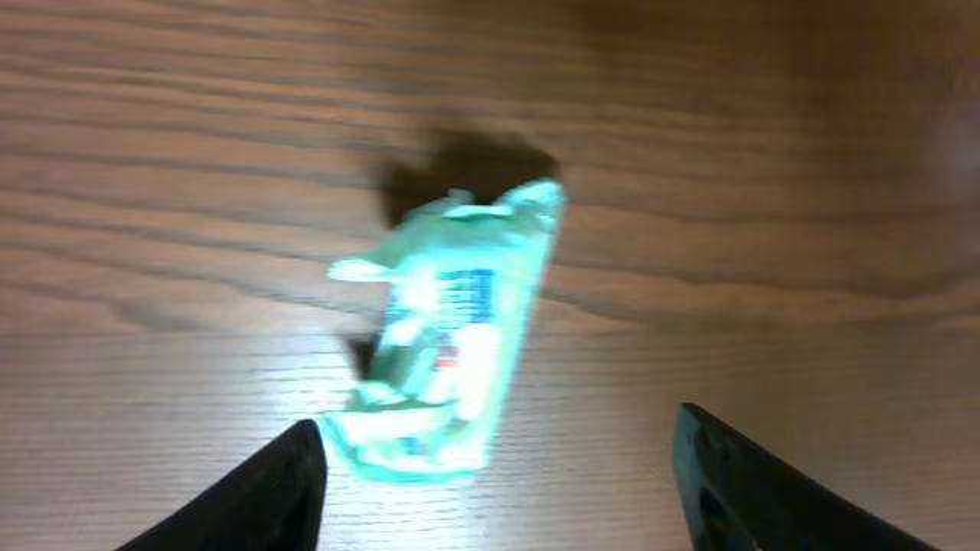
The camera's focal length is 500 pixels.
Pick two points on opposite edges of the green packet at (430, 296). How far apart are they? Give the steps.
True size ≈ 10.7 cm
Edges: (374, 479), (462, 192)
Apparent size = √((462 − 374)² + (479 − 192)²) = 300 px
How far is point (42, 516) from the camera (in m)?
0.208
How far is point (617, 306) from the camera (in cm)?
20.6
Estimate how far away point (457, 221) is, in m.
0.160
